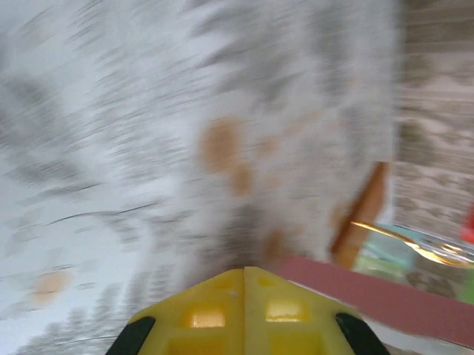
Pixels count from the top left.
Tell me whether the jaws would still fall short of the box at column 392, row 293 once pushed 3 cm along their axis. (yes/no)
Yes.

Gripper-to-box alignment offset, please. Round it. Tell me briefly.
Go 9 cm to the right and 7 cm down.

